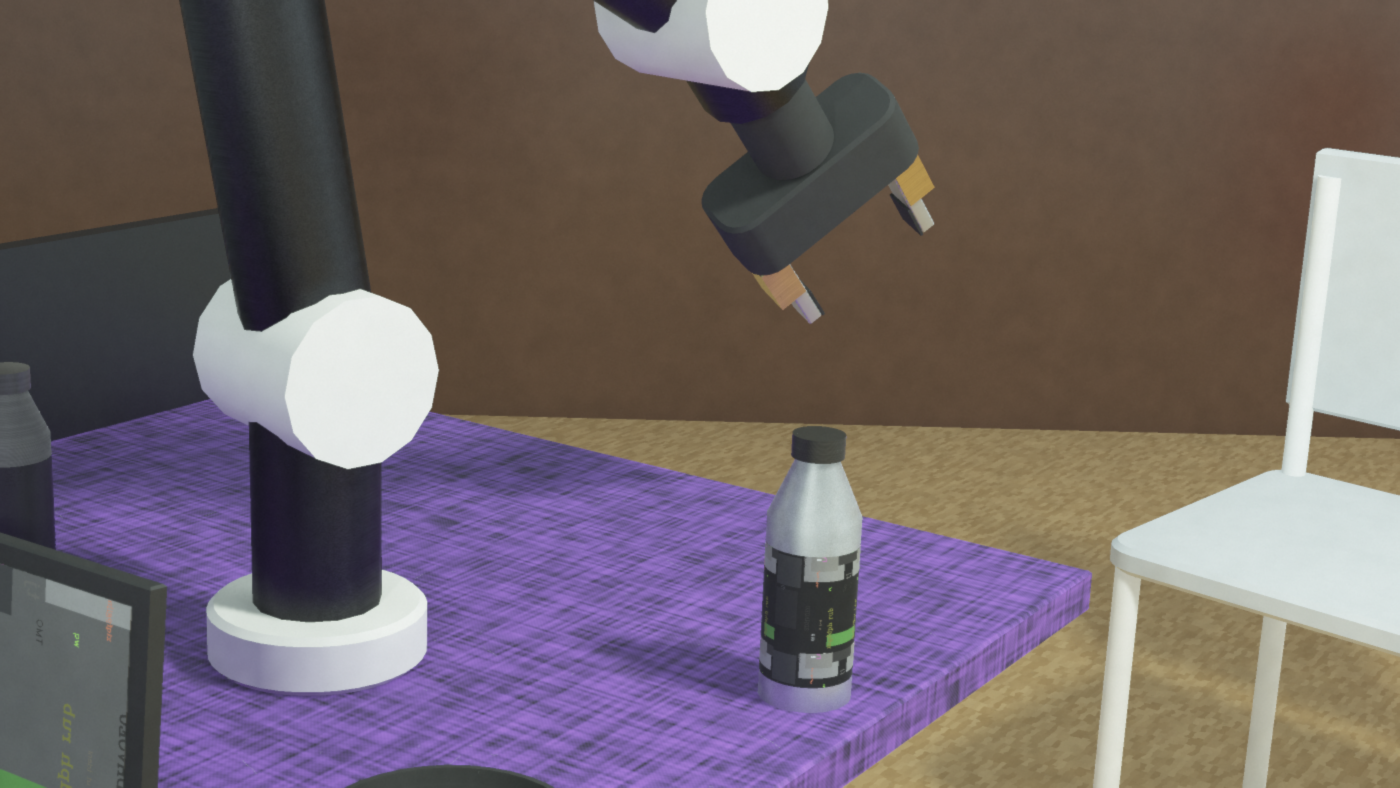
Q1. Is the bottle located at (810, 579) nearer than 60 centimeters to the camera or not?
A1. no

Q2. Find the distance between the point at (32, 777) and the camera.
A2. approximately 75.2 centimeters

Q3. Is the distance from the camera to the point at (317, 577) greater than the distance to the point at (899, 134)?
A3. no

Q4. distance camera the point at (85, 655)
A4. approximately 72.9 centimeters

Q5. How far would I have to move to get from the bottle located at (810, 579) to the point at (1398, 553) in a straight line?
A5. approximately 123.7 centimeters

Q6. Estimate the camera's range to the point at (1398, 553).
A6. approximately 211.6 centimeters

